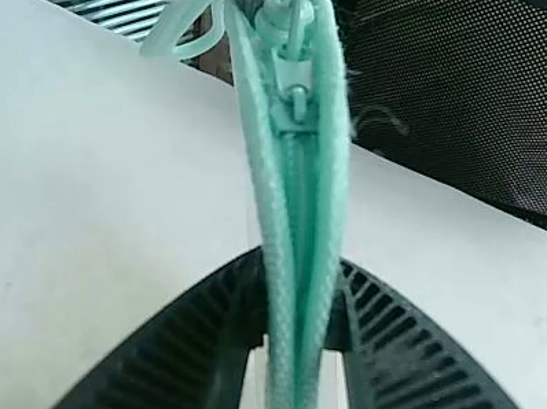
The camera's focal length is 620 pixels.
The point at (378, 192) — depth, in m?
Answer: 0.457 m
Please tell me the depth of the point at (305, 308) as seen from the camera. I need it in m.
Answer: 0.124 m
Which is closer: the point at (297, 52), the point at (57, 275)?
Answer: the point at (297, 52)
